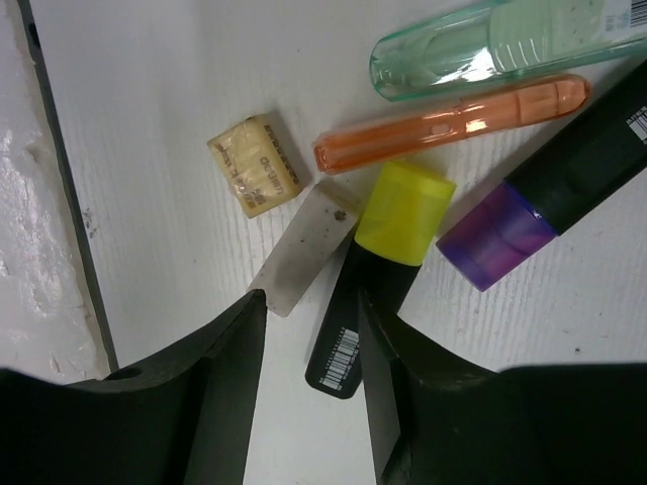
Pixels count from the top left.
1. How far back from the lens is the yellow-capped black highlighter?
0.139 m
2. Estimate depth: the yellowish eraser.
0.143 m
3. Measure the width of the yellowish eraser from the image.
0.023 m
4. nearer the camera? the flat white strip or the orange pen
the orange pen
